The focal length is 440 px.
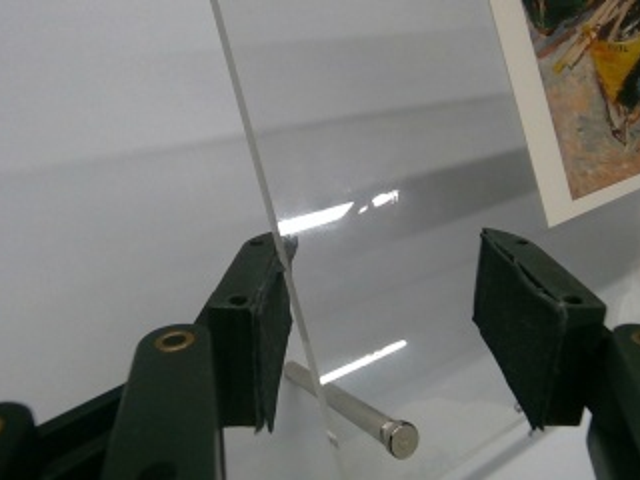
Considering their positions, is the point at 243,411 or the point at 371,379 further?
the point at 371,379

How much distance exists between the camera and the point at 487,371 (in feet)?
0.564

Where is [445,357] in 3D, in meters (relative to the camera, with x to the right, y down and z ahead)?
(0.051, 0.047, 0.173)

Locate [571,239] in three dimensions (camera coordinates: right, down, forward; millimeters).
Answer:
(134, -1, 225)

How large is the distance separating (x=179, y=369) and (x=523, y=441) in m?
0.144

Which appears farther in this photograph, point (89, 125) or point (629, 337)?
point (89, 125)

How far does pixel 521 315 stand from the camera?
8.1 centimetres

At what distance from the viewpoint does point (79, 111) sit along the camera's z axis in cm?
21.7

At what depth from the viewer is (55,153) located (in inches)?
7.82

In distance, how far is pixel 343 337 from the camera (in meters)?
0.170

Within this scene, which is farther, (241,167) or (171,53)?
(171,53)

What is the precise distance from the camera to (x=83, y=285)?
16.3cm

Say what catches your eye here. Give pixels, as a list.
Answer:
- short metal pin (355, 415)

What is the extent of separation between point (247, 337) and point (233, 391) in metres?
0.011

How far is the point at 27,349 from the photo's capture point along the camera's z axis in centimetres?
14.6

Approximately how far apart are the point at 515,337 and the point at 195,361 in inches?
2.33

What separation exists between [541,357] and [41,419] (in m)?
0.141

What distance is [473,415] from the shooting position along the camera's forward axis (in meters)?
0.159
